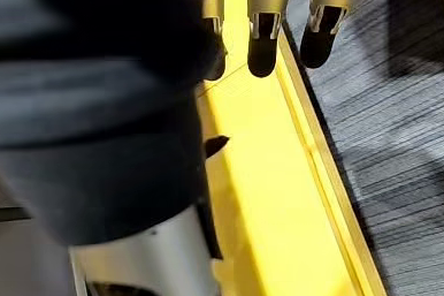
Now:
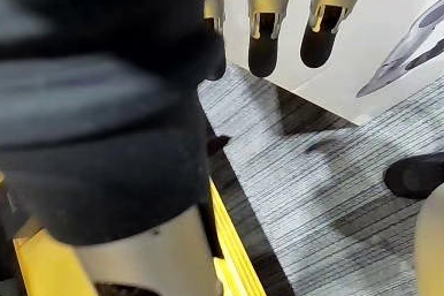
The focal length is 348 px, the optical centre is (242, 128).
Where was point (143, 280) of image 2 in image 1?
on the gripper
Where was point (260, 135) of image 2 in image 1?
[359, 76]
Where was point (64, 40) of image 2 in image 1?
on the gripper
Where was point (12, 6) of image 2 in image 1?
on the gripper
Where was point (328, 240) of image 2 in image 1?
[424, 193]
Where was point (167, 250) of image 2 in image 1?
on the gripper
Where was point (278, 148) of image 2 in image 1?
[379, 91]
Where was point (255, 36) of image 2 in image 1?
on the gripper
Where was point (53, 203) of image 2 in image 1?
on the gripper
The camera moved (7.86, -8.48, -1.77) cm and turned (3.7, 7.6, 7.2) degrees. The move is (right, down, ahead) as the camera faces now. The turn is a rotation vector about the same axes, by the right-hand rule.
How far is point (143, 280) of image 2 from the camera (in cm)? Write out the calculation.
In image 1: it moves with the camera, so can't triangulate
Depth ~ 7.3 cm
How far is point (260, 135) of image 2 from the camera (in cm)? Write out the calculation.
In image 1: (359, 76)
Lens distortion: small
With the camera's turn undone = (359, 76) rotated by (-3.7, -7.6, -7.2) degrees = (303, 89)
Disparity in y = 89 - 135 = -46 px
Pixels from centre = 89 - 128 = -39 px
Depth = (focal length * move down - pixels from centre * move ahead) / disparity = (348 * (-8.48) - (-39) * (-1.77)) / (-46) = (-2951.04 - 69.03) / (-46) = -3020.07 / (-46) = 65.7 cm
